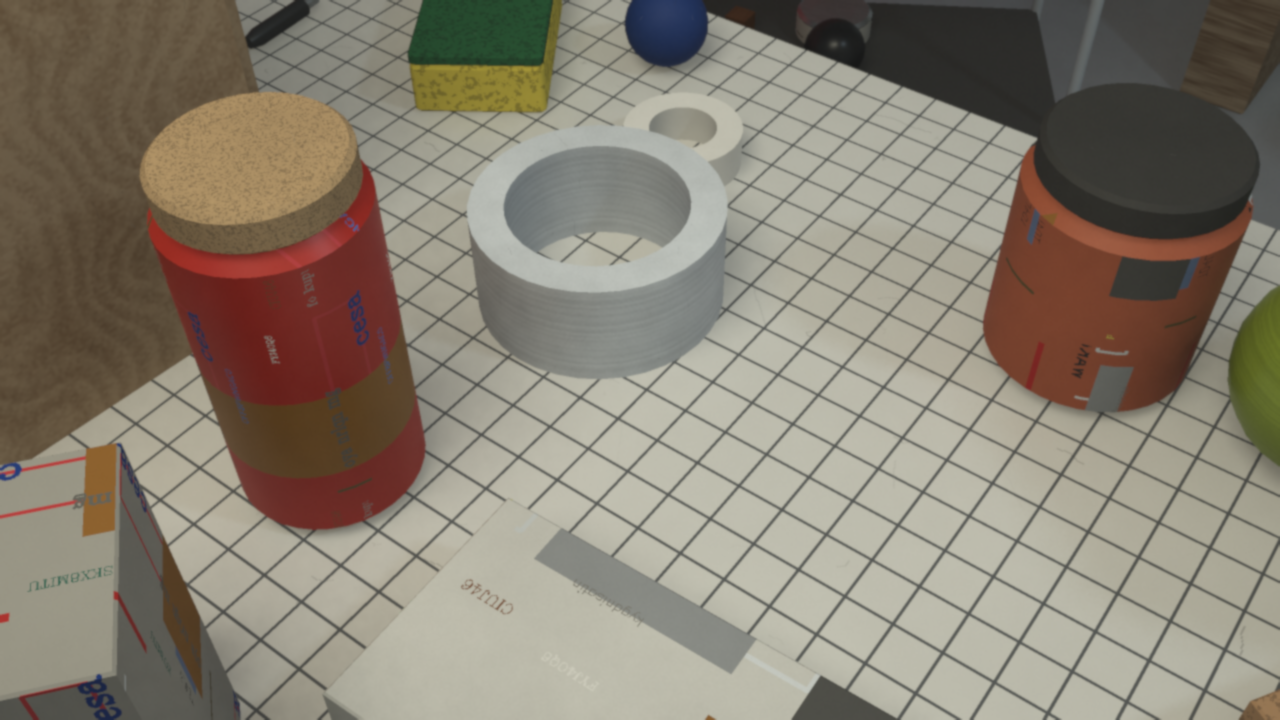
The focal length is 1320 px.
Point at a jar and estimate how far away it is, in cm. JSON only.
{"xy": [288, 304], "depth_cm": 39.5}
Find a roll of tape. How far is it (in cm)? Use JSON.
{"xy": [599, 301], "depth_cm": 50.0}
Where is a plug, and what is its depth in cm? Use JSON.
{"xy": [279, 22], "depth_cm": 70.2}
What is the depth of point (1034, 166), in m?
0.48
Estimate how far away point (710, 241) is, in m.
0.52
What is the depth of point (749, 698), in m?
0.39
